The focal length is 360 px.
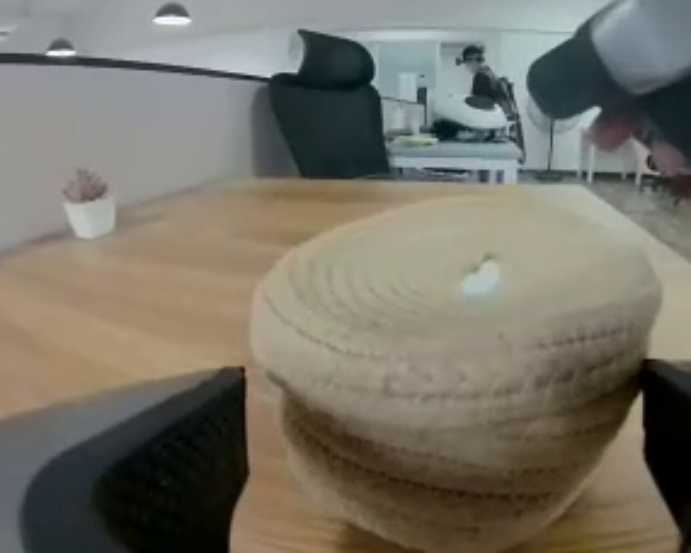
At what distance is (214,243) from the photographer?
1.481 ft

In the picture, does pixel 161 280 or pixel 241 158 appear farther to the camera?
pixel 241 158

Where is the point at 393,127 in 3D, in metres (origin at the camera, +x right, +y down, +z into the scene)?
(0.261, -0.883, 2.052)

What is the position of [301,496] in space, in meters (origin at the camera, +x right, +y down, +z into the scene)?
(-0.022, 0.092, 0.154)

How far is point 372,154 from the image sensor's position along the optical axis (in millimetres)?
1267

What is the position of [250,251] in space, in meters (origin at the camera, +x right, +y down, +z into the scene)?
(-0.106, -0.027, 0.422)

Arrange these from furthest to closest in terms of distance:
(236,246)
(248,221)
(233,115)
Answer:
(233,115) > (248,221) > (236,246)

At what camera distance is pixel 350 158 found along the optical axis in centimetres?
117.5

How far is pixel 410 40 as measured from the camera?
477.1 cm

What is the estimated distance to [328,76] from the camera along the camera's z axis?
1.09 meters

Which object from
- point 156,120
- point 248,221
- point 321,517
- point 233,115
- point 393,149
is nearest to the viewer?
point 321,517

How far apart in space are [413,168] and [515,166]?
41.4 centimetres

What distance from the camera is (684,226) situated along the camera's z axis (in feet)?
7.55

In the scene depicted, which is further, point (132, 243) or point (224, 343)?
point (132, 243)

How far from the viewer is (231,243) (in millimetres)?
445

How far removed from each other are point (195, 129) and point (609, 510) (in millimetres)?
904

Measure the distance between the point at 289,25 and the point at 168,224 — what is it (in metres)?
6.13

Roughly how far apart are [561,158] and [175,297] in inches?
221.65

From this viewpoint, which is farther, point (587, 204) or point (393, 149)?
point (393, 149)

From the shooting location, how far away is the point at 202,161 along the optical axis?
32.53 inches

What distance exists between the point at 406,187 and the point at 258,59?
6.27 meters

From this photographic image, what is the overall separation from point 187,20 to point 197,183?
5.36m

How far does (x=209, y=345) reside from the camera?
0.26m
